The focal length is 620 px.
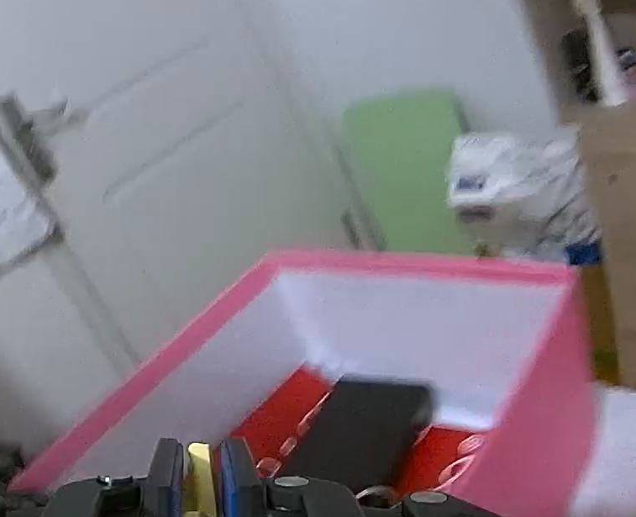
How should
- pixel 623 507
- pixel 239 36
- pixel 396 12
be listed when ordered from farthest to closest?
pixel 239 36 > pixel 396 12 > pixel 623 507

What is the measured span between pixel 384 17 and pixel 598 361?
2.960 feet

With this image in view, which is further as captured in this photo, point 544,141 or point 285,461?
point 544,141

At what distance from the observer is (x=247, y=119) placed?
1.530 m

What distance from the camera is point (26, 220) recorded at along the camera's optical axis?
1160 millimetres

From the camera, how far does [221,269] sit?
147.1cm

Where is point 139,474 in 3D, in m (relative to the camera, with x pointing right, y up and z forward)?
(-0.095, -0.118, 0.316)

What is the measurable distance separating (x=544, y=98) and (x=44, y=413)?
1.261 metres

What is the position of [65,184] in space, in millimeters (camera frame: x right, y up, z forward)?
(-518, 161, 1220)

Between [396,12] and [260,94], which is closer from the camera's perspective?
[396,12]

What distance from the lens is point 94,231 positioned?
1264mm

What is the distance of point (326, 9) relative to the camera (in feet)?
4.851

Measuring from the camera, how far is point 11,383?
3.762ft

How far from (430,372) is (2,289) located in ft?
3.454

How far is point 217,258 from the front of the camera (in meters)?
1.462

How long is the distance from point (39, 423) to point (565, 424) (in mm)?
1192

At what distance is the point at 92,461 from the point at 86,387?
1041mm

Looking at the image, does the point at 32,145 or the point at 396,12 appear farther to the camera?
the point at 396,12

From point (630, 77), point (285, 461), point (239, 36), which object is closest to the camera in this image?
point (285, 461)

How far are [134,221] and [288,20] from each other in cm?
68.1

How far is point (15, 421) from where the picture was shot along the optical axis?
1.155 meters

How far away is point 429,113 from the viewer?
1.446 meters

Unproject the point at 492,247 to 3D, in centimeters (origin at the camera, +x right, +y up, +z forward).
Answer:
(37.7, 2.7, 130.7)
